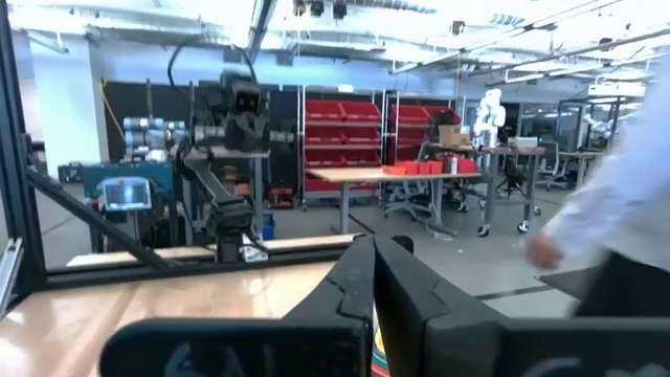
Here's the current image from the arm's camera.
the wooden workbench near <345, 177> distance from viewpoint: 129.6in
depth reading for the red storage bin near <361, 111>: 176.3in
